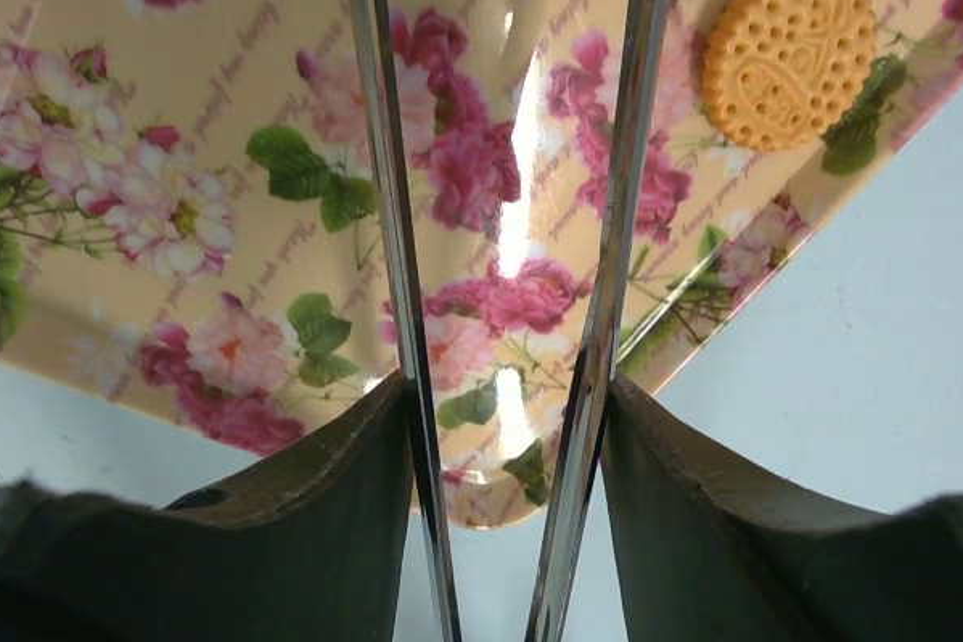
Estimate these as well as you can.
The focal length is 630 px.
- Splitting the photo down the middle, which half would be wrong to throw away if the part of the floral tray @ x=184, y=164 is needed, right or left?
- Left.
- If this image were split down the middle into two tiles, which tile would hold the round orange biscuit-like cake, left or right?
- Right.
